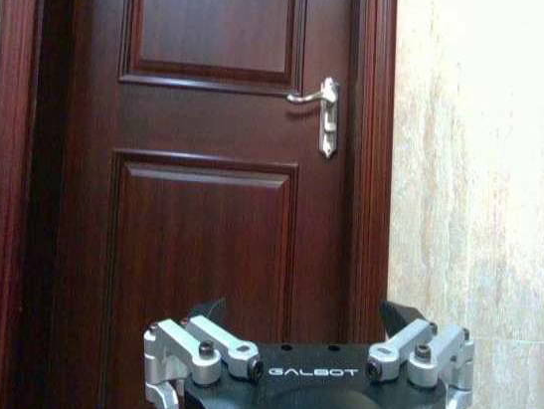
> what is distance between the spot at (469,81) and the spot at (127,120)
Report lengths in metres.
0.771 metres.
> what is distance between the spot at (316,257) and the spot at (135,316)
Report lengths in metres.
0.431 metres.
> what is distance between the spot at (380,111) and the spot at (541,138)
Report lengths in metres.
0.360 metres.
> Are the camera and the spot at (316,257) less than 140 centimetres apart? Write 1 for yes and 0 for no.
1
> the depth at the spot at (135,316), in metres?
0.763 metres.
